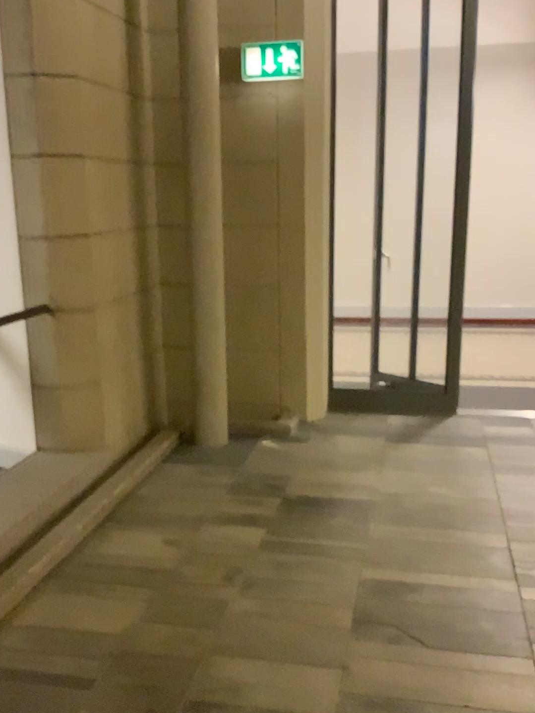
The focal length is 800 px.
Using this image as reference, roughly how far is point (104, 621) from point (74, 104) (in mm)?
2612

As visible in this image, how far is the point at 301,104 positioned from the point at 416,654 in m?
3.46

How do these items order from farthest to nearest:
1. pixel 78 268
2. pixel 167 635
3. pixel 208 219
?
pixel 208 219
pixel 78 268
pixel 167 635

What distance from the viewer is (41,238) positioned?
4.18 m

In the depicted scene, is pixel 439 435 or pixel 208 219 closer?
pixel 208 219

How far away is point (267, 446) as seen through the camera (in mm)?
4789

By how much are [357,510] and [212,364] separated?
1361mm

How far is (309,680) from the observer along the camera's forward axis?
2.47 metres

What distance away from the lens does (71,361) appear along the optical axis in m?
4.33

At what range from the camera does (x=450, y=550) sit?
133 inches

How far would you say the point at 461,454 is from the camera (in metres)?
4.61

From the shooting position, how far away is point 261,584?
3102 mm

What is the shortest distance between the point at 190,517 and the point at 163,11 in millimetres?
2832

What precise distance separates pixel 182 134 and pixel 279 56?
852 millimetres

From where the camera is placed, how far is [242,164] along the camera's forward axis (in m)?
5.03

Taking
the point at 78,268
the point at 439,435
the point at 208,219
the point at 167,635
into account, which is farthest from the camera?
the point at 439,435

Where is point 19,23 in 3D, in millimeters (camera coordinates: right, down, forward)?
(-1216, -1631, 3945)

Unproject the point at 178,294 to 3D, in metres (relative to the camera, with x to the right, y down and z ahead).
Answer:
(-0.53, -0.37, 4.78)

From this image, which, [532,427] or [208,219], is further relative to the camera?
[532,427]

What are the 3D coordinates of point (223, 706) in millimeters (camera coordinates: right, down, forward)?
(-130, 1044, 2334)

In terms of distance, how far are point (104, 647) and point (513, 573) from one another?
63.7 inches

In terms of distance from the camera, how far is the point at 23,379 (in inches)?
170

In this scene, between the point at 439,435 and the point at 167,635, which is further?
the point at 439,435
